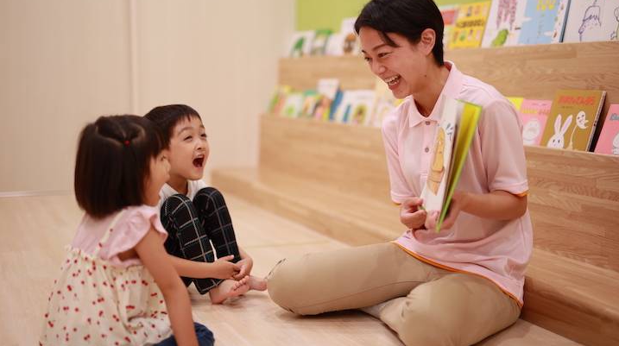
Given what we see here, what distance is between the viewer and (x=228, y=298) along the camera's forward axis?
197cm

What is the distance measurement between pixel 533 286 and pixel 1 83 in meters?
3.29

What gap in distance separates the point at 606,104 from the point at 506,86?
0.45 meters

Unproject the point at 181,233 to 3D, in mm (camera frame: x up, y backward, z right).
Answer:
(-192, -1805, -405)

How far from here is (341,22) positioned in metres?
3.92

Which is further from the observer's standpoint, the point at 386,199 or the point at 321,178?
the point at 321,178

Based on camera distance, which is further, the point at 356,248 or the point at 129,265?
the point at 356,248

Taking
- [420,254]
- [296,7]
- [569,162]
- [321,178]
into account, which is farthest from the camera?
[296,7]

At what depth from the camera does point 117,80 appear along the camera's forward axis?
3900mm

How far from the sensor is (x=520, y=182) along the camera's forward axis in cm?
154

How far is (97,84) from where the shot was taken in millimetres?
3841

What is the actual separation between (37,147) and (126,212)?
2770 millimetres

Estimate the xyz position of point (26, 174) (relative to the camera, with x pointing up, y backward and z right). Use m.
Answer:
(-0.01, -3.69, -1.84)

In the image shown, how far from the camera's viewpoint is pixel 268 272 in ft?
7.45

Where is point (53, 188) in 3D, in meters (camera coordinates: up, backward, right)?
(-0.10, -3.78, -1.70)

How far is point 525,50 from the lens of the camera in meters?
2.35

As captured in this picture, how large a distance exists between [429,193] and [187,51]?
3.06 meters

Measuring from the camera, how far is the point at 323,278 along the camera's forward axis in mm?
1748

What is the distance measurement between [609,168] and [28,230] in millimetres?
2550

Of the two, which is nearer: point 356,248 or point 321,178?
point 356,248

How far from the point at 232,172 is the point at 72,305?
2.80 meters

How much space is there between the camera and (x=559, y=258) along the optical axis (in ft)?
6.83

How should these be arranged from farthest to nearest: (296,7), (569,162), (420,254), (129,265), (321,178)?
(296,7), (321,178), (569,162), (420,254), (129,265)
